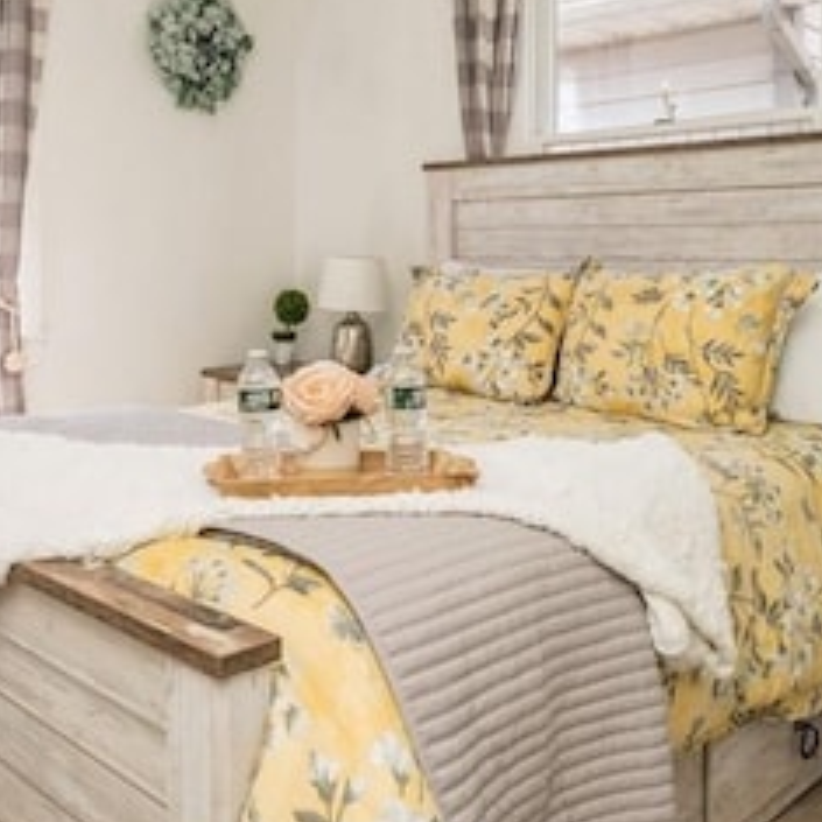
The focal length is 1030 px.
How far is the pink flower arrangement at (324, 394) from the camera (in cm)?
169.5
